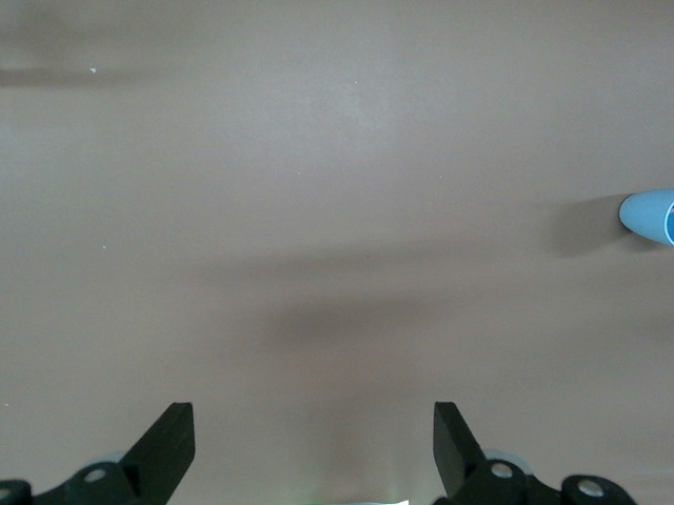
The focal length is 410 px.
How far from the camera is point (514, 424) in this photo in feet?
2.06

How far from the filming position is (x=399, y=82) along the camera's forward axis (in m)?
0.53

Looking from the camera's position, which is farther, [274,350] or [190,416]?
[274,350]

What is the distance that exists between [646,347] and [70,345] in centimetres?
85.9

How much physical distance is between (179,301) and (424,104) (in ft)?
1.45

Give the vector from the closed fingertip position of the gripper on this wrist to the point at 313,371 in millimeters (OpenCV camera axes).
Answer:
(-30, 111, 449)

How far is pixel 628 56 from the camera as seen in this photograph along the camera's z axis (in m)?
0.52

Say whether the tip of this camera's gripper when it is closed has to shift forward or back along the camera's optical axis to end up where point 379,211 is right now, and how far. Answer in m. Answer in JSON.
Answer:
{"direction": "forward", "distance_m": 0.401}

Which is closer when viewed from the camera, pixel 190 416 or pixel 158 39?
pixel 190 416

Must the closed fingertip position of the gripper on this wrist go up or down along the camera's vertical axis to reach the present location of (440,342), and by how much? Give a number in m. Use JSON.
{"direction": "down", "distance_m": 0.064}

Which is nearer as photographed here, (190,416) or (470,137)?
(190,416)

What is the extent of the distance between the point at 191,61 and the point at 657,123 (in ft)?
2.05

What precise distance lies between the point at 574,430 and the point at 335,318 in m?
0.41

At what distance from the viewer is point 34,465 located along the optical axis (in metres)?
0.63

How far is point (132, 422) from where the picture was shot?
0.63m

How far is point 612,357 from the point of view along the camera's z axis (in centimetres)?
60.5

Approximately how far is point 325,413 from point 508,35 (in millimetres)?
587

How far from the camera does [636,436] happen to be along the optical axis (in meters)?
0.63

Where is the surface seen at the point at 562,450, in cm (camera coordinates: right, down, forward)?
(35.0, 30.5, 63.7)

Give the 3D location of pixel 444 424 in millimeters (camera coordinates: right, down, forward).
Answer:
(34, 55, 132)

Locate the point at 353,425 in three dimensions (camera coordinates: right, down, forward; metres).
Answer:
(0.020, 0.262, 0.632)

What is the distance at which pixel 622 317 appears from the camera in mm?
592

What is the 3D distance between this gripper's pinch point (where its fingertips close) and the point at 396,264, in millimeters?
430

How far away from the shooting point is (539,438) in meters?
0.63

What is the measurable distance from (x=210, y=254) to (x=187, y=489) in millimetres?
390
